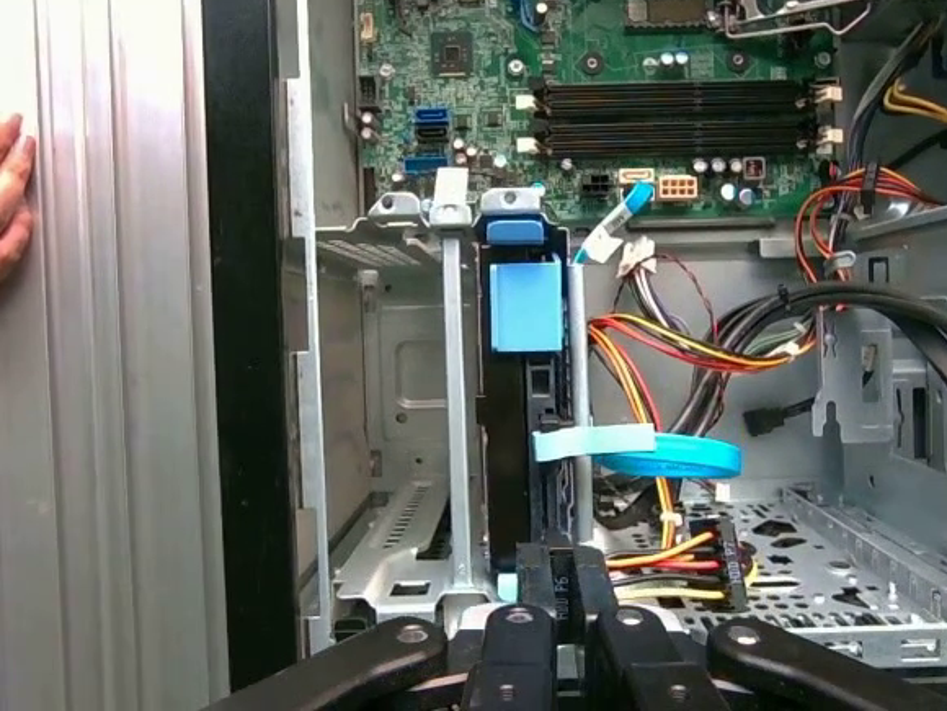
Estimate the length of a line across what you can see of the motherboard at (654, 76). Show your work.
Actual size ≈ 24.0 cm
Edge pixels: (360, 76), (831, 76)
Size in pixels = 831 − 360 = 471 px
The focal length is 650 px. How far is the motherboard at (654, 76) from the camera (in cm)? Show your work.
Depth = focal length × actual size ÷ size in pixels = 650 × 24.0 ÷ 471 = 33.1 cm
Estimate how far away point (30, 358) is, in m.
0.350
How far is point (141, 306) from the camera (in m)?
0.351
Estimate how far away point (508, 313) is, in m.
0.191
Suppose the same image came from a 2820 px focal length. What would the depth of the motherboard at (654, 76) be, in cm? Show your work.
Depth = focal length × actual size ÷ size in pixels = 2820 × 24.0 ÷ 471 = 143.7 cm
